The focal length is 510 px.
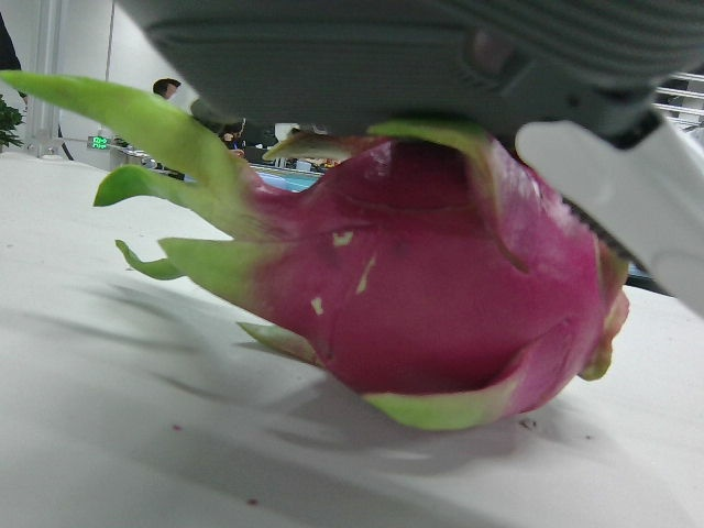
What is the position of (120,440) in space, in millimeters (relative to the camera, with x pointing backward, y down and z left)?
(-143, 50, 66)

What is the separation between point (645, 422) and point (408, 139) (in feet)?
0.582

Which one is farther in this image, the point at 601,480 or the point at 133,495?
the point at 601,480

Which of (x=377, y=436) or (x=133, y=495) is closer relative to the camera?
(x=133, y=495)

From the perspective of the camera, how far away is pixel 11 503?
0.114 m

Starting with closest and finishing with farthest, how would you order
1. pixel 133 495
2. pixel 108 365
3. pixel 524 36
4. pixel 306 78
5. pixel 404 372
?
pixel 524 36, pixel 306 78, pixel 133 495, pixel 404 372, pixel 108 365

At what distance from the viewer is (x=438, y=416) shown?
143 mm

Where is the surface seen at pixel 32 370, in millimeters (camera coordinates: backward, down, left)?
(-171, 37, 109)

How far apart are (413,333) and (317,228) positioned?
4.0 centimetres

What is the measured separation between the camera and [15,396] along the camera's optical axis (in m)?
0.155

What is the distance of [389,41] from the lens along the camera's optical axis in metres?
0.077

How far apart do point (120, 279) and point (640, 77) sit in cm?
27.0

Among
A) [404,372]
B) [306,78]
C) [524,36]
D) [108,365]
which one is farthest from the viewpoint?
[108,365]

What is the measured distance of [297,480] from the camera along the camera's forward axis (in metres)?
0.140

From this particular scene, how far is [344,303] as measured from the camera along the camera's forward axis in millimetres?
145

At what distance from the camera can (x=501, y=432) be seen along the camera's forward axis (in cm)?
18.8

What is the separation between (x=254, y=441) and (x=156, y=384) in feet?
0.153

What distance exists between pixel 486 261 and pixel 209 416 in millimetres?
100

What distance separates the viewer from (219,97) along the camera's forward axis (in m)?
0.093

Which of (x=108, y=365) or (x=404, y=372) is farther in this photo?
(x=108, y=365)

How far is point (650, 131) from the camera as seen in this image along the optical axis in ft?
0.254

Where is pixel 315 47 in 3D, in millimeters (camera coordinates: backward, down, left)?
(-79, -33, 6)
